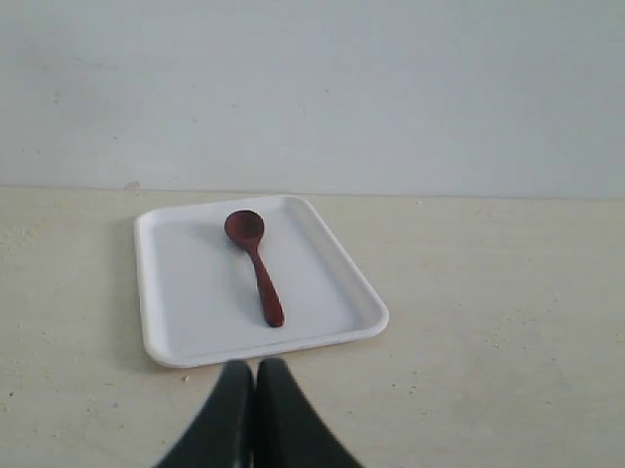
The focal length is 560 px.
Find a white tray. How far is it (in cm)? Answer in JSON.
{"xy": [198, 293], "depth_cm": 49.9}
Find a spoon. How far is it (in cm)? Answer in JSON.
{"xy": [244, 227], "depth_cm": 57.5}
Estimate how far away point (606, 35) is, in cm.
55.5
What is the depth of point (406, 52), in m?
0.578
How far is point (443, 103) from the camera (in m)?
0.606
